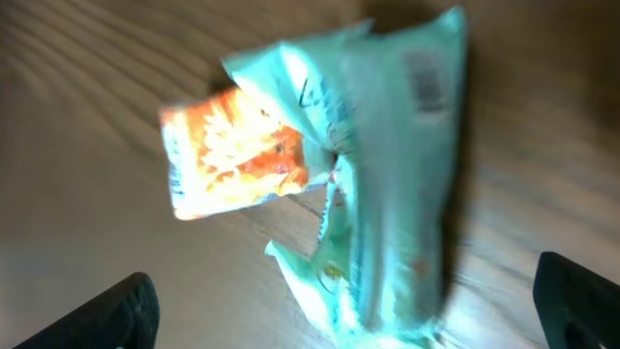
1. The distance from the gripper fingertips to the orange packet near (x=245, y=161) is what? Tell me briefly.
72 millimeters.
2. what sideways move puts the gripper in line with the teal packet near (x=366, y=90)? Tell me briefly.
10 millimeters to the right, approximately.
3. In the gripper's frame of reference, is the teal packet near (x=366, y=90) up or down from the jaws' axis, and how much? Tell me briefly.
The gripper should go 36 millimeters up.
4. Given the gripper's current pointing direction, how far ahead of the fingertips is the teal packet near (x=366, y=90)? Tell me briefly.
Something like 48 millimeters.
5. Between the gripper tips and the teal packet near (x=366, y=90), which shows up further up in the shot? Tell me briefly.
In the shot, the teal packet near (x=366, y=90) appears further up.
